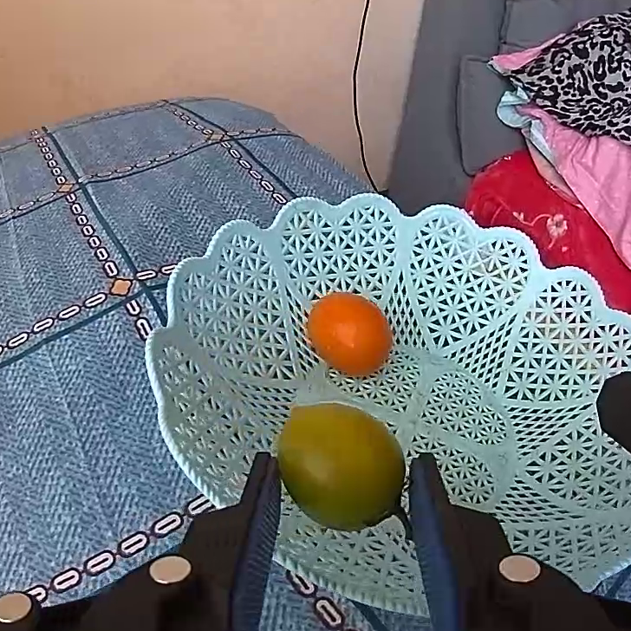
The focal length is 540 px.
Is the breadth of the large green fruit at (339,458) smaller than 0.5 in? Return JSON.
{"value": false}
